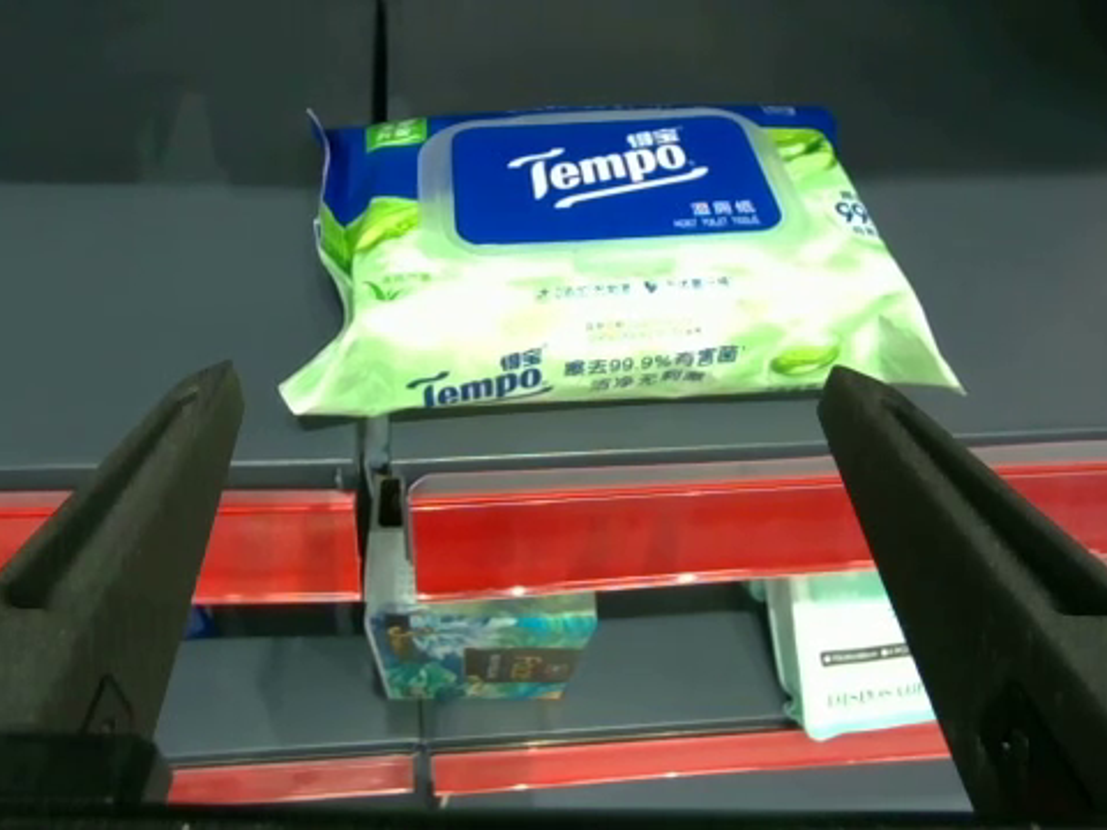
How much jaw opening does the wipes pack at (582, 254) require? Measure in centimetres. 9.9
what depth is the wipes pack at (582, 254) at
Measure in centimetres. 21.8
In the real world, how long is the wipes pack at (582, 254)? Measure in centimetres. 16.6
